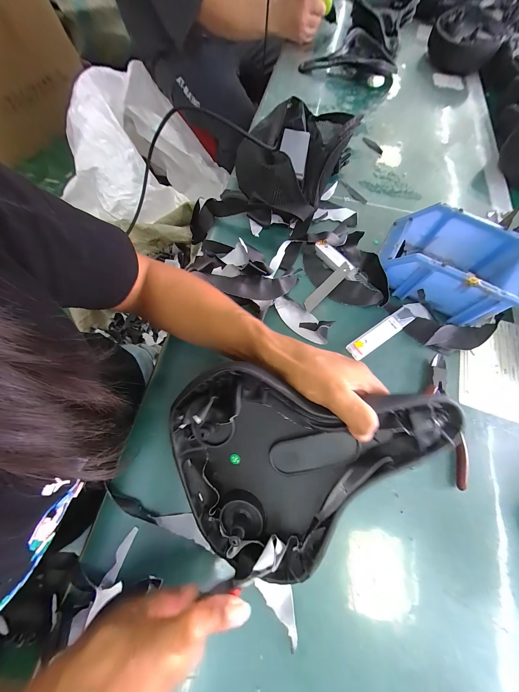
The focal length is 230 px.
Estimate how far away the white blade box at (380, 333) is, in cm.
32.9
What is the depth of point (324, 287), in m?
0.355
